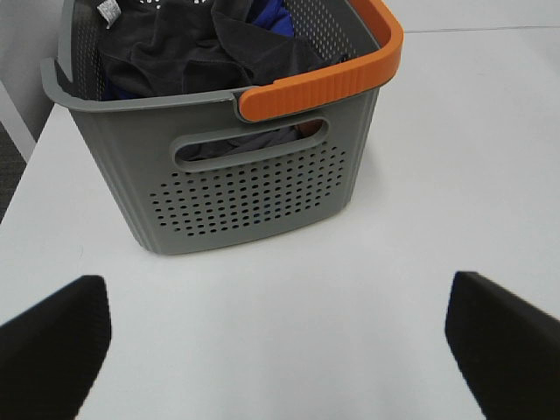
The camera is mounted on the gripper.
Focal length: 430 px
Q1. Along the viewing direction, how far away is the grey basket at <253, 198> in mm? Number only.
A1. 375

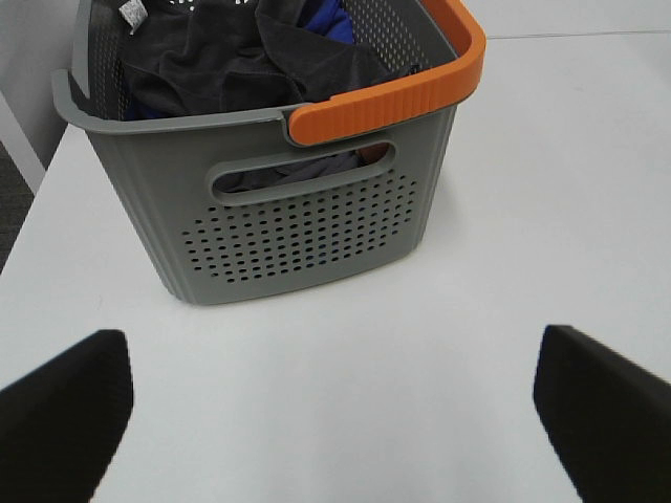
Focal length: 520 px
Q2. Along the viewing direction, how far away is the dark charcoal towel at <246, 58> in mm? Number only.
A2. 564

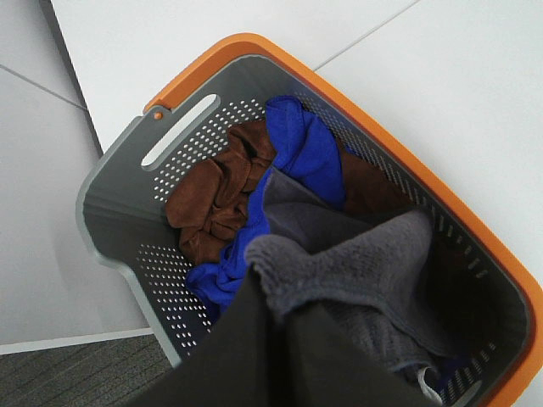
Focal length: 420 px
Q3. Along the viewing direction, how far away is pixel <125, 37> in mm? Number only.
A3. 726

